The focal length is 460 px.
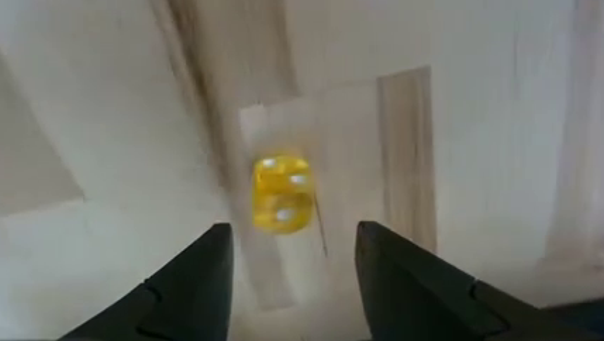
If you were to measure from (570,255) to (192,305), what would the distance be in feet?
0.390

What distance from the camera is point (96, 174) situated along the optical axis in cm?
10.7

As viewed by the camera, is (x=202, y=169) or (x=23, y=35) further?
(x=202, y=169)

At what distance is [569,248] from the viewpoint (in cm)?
13.8

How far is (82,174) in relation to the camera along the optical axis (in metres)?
0.107

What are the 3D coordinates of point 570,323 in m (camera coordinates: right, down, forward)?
(0.083, 0.048, 0.150)

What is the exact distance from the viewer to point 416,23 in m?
0.096

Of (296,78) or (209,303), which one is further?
(296,78)

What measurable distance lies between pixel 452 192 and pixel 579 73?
0.038 meters

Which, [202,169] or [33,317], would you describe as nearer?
[202,169]

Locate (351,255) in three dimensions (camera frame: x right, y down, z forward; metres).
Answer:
(0.013, 0.024, 0.131)

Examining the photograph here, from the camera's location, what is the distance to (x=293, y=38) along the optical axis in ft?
0.311

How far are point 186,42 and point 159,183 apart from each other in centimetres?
3.6

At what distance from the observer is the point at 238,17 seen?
91 millimetres

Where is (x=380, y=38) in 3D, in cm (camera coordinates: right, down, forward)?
(1.6, -2.7, 9.7)

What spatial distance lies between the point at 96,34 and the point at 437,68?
0.234 ft

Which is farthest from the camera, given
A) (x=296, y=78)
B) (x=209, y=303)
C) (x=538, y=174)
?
(x=538, y=174)

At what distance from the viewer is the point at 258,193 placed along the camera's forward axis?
111 mm

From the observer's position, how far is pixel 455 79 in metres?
0.104

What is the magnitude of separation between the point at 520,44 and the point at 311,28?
0.146 feet

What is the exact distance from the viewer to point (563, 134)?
11.6 centimetres

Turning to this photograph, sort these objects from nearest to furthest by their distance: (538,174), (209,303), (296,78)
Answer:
(209,303), (296,78), (538,174)

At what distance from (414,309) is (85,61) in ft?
0.259
